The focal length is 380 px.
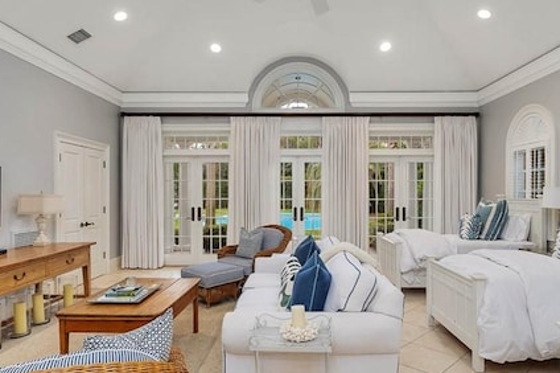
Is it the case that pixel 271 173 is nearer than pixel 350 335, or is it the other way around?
pixel 350 335

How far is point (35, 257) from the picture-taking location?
137 inches

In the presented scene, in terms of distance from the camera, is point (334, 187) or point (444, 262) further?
point (334, 187)

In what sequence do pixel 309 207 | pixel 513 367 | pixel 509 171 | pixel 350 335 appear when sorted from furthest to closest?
pixel 309 207
pixel 509 171
pixel 513 367
pixel 350 335

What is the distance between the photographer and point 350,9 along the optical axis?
5.48 meters

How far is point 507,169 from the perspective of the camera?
565 centimetres

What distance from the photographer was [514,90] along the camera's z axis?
551cm

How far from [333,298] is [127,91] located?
5646 mm

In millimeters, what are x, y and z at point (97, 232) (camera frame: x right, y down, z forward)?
(-2822, 719, 5859)

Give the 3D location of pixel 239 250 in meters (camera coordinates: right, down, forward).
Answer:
(-0.53, 0.87, 5.02)

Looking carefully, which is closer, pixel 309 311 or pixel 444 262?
pixel 309 311

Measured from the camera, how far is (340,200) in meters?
6.48

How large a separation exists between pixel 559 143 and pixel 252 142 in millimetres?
4342

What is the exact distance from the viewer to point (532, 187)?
518cm

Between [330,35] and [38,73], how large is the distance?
4.01 meters

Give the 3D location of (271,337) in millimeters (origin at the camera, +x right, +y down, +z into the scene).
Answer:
(-44, 820, 1994)

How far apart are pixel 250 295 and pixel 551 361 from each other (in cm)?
249

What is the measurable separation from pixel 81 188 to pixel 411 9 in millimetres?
5286

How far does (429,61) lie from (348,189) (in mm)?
2393

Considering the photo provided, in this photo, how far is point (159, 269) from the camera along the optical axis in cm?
647

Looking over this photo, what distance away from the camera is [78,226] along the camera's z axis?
5.33 metres

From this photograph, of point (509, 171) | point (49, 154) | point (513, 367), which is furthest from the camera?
point (509, 171)

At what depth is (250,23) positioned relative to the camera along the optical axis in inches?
226
